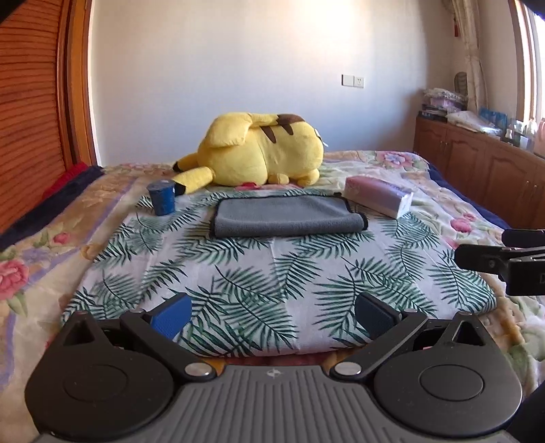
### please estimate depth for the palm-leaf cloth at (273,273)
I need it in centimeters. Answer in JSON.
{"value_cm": 34.2}

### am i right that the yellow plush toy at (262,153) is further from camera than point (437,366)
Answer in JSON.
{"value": true}

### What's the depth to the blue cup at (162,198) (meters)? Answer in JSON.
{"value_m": 0.474}

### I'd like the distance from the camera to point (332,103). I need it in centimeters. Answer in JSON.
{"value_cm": 148.0}

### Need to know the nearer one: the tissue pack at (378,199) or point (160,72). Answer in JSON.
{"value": "tissue pack at (378,199)"}

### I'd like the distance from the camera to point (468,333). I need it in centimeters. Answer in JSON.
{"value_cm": 7.1}

